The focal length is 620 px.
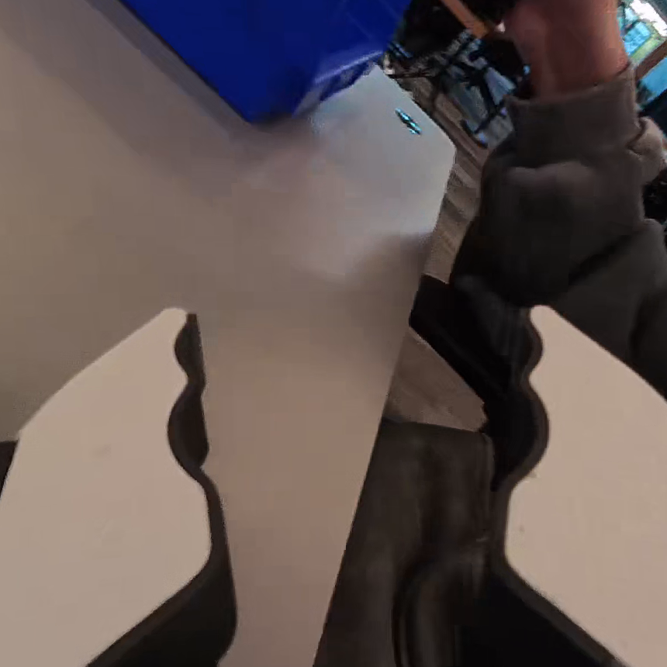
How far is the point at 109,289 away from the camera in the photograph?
246 millimetres

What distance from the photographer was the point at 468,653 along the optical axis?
28.4cm

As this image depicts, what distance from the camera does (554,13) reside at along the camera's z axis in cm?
39.3

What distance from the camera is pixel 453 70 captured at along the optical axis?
4105mm

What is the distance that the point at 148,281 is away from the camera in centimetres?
26.2

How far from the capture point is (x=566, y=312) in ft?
1.53

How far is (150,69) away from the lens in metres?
0.37

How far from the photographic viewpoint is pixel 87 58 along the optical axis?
335 millimetres

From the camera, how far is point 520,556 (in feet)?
0.23
